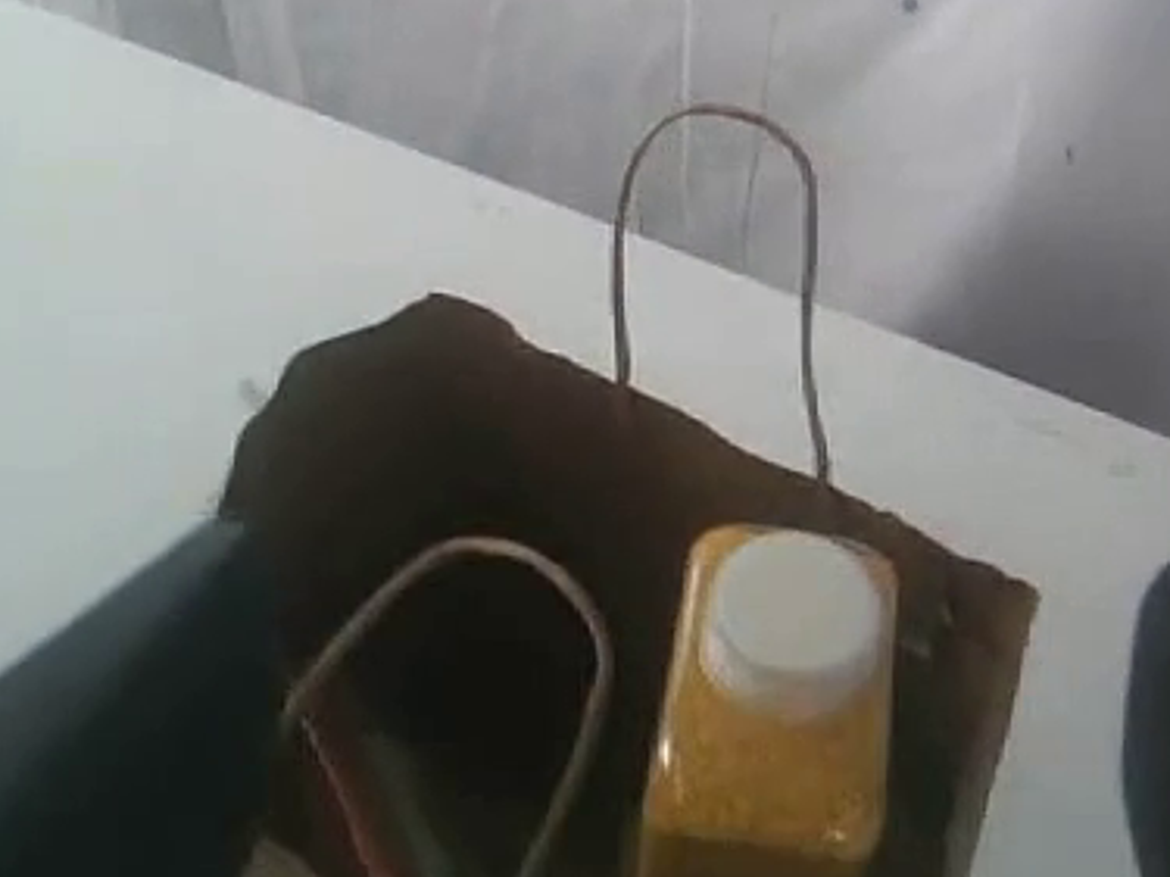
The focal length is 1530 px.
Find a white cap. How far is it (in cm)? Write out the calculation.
Location: (790, 644)
Opposite edges: (781, 719), (808, 534)
Apparent size = √((808 − 781)² + (719 − 534)²) = 187 px
Actual size ≈ 4.5 cm
Distance = focal length × actual size ÷ apparent size = 1530 × 4.5 ÷ 187 = 36.8 cm
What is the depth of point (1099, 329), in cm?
91.0
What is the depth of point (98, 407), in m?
0.803
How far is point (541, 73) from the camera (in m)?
1.029
